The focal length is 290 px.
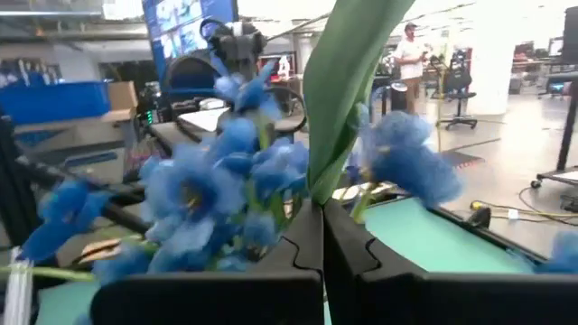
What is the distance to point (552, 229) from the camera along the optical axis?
196.0cm

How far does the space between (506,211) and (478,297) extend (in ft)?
9.07

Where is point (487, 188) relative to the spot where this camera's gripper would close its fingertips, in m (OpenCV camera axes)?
(1.765, 0.206, 2.539)

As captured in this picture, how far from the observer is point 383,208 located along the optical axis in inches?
26.98

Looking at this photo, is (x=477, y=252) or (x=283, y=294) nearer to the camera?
(x=283, y=294)

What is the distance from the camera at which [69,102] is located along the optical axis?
5.339ft

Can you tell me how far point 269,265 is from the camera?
0.198ft

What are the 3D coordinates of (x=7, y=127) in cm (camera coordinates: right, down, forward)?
(-39.2, -4.9, 39.5)

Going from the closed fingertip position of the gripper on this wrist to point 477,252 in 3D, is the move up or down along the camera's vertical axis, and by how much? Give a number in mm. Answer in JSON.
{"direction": "down", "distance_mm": 136}

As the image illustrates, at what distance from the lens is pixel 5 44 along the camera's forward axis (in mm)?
3834

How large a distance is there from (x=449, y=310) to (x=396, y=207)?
0.69m

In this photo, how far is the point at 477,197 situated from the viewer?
2.50 metres

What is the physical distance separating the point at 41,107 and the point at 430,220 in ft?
6.45

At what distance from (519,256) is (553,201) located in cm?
250.6

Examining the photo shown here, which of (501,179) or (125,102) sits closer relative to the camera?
(125,102)

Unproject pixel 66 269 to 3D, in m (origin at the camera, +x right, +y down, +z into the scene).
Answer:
(-0.406, 0.189, 0.515)

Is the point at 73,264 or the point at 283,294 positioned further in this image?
the point at 73,264

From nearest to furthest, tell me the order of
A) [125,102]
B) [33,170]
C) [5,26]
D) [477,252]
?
[33,170], [477,252], [125,102], [5,26]

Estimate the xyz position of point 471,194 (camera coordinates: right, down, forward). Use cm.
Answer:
(157.6, 27.3, 255.7)

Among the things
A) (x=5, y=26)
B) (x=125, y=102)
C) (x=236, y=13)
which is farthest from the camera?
(x=5, y=26)

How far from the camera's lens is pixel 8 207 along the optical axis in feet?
1.34

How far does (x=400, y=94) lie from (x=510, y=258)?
215.8 centimetres

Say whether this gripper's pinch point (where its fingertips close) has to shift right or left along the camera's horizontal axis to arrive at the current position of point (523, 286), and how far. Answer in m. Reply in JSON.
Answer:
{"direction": "right", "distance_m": 0.017}

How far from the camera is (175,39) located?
1.04 metres

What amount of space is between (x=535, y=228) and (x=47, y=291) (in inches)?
101.23

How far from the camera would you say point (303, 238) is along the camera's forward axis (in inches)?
2.88

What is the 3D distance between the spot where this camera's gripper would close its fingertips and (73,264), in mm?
620
